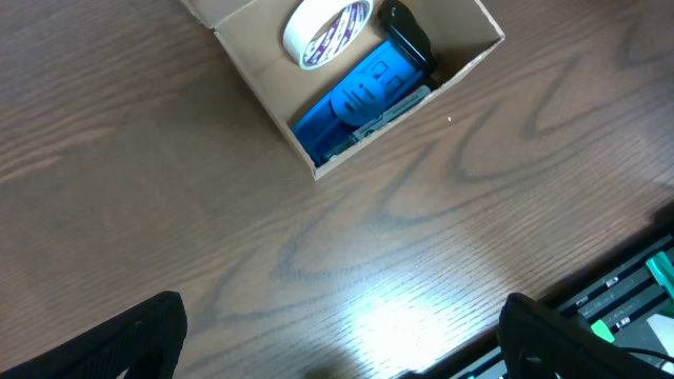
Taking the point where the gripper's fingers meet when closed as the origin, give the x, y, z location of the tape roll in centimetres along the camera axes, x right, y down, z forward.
-2.6, -16.4, 23.5
